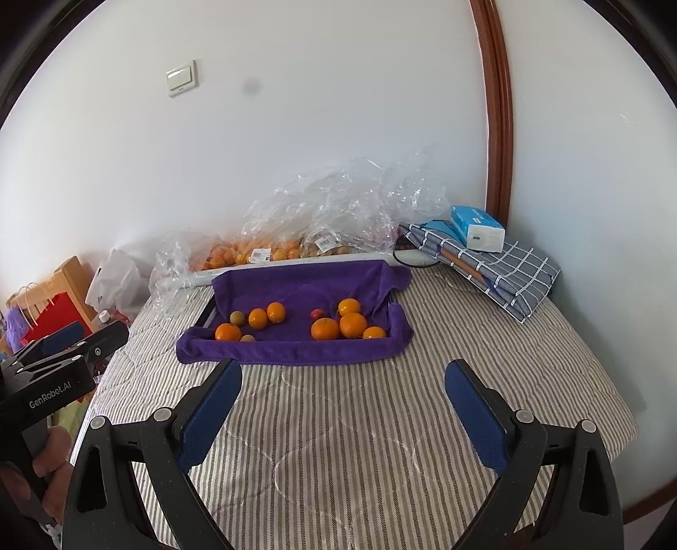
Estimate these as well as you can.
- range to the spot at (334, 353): 340 mm
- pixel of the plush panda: no plush panda visible
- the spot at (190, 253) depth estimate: 516 mm
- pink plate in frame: 0
